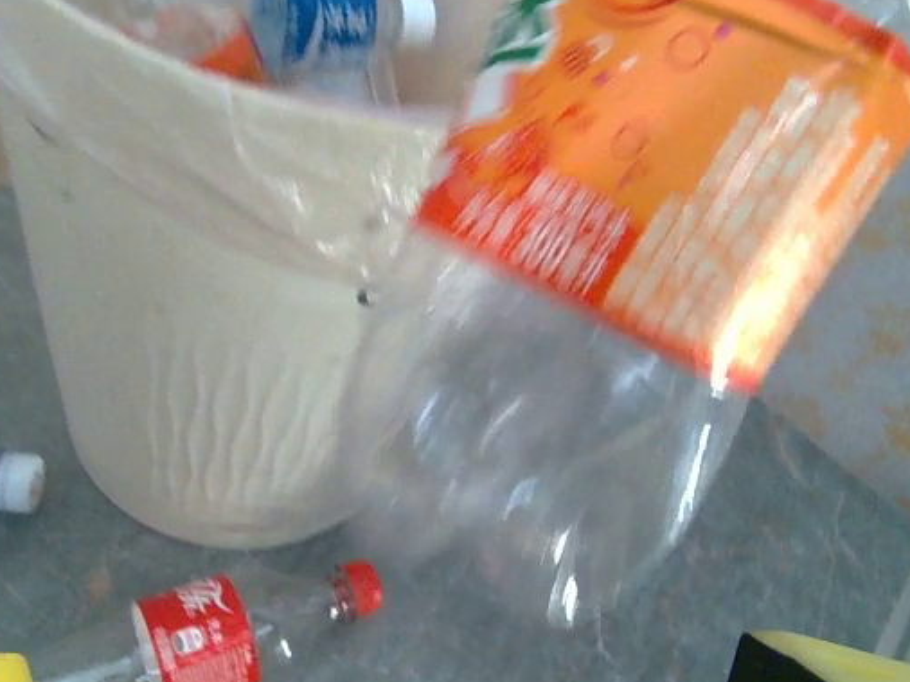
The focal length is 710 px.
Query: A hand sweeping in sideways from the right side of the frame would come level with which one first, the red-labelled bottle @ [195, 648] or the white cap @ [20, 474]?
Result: the red-labelled bottle
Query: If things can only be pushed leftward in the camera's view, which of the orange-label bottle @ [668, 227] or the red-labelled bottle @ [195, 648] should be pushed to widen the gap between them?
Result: the red-labelled bottle
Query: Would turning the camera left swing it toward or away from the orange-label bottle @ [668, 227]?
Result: away from
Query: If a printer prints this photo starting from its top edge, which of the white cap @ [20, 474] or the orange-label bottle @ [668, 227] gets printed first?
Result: the orange-label bottle
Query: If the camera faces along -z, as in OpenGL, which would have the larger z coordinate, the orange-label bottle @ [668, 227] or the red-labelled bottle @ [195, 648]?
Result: the orange-label bottle
